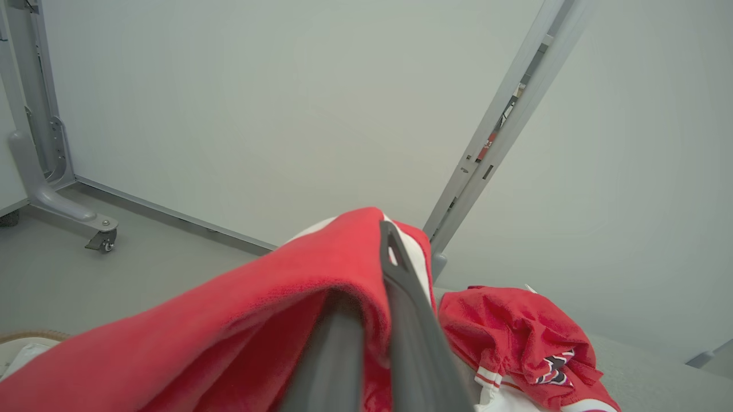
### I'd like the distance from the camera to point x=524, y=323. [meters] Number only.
0.312

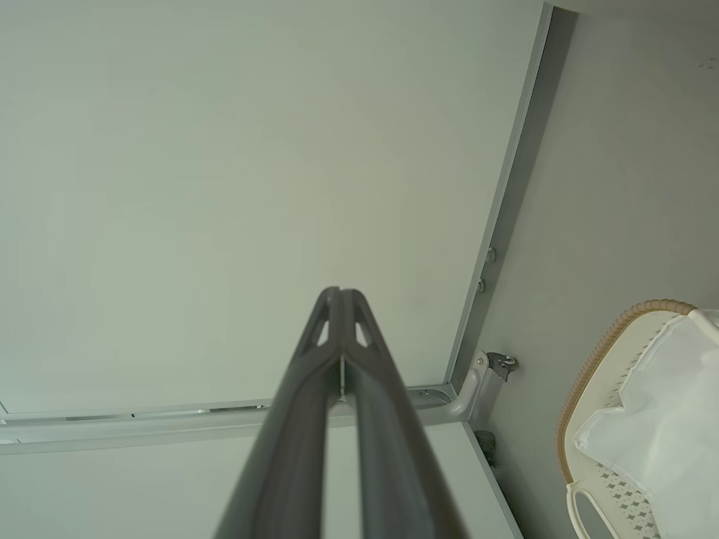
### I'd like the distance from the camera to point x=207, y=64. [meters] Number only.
0.559

